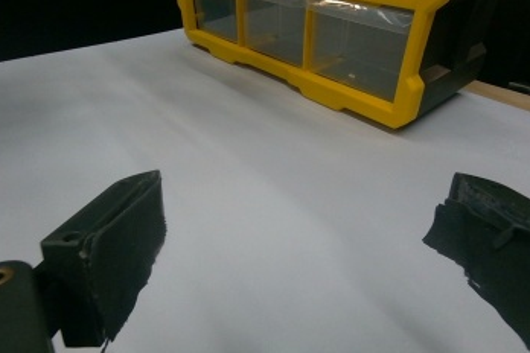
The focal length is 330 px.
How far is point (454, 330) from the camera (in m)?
0.165
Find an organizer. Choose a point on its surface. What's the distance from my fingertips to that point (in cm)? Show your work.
Where the fingertips would meet: pixel (295, 189), depth: about 11.2 cm
Organizer: pixel (375, 49), depth: about 29.9 cm
Ahead = object depth - fingertip depth = 29.9 - 11.2 = 18.7 cm
Right of the fingertips: about 8.8 cm
Down from the fingertips: about -11.6 cm
Distance = sqrt(ahead^2 + right^2 + down^2) = sqrt(18.7^2 + 8.8^2 + (-11.6)^2) = 23.7 cm
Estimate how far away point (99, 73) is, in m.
0.453
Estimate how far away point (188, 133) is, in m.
0.323
